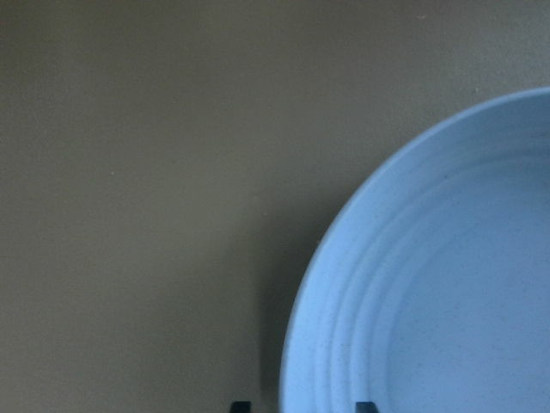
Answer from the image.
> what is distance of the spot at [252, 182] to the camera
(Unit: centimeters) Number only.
17.0
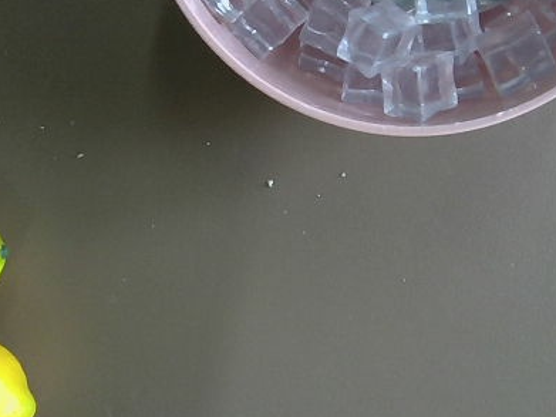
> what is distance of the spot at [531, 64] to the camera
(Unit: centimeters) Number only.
24.8
